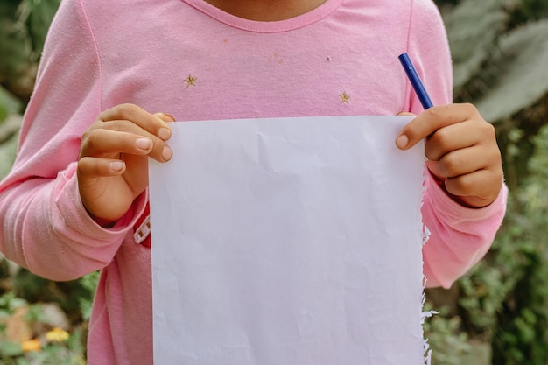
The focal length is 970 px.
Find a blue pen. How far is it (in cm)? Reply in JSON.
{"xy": [415, 80], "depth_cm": 68.3}
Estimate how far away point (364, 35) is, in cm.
78.8
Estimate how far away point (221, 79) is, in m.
0.76
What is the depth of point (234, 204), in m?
0.67
